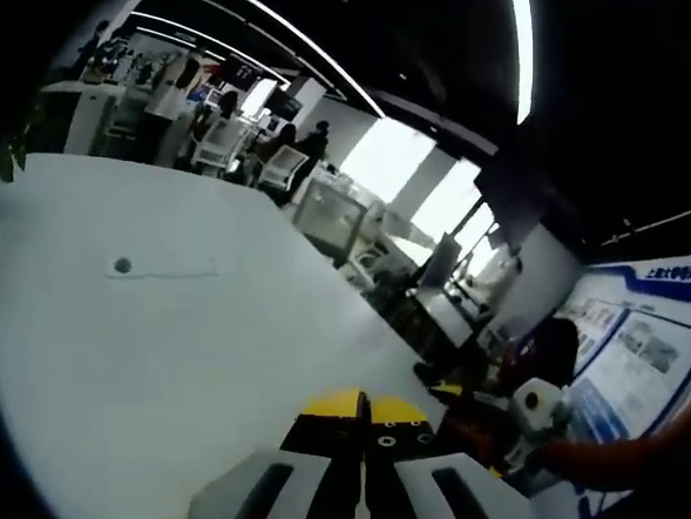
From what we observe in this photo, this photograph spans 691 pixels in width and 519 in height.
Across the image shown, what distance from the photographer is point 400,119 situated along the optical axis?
472.1cm

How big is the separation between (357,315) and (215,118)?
237.5 cm

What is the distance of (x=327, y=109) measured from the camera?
560.8 cm

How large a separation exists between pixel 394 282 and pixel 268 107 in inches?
110.68

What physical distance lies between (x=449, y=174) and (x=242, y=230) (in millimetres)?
4554

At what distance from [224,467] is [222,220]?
0.665 metres

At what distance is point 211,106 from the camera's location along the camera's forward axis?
7.327 ft

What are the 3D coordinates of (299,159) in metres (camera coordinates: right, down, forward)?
(-0.571, -1.227, 2.836)

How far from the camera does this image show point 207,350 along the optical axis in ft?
1.086

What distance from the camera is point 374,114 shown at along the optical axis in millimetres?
5004

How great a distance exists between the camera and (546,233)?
3.200 m

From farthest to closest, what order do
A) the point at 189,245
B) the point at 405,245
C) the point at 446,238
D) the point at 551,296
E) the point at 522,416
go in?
the point at 551,296
the point at 405,245
the point at 446,238
the point at 189,245
the point at 522,416

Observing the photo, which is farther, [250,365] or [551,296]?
[551,296]

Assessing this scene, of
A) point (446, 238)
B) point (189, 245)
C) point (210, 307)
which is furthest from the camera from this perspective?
point (446, 238)

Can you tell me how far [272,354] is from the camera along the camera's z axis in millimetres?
415

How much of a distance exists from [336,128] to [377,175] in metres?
1.771

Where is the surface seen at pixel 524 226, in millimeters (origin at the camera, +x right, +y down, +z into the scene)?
(773, -161, 870)

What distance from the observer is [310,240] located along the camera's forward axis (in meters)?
1.411

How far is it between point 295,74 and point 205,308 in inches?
273.68

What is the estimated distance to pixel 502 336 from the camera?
335.3 centimetres

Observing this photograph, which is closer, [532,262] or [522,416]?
[522,416]

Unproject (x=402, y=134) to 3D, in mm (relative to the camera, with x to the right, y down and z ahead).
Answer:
(1179, -2708, 4767)
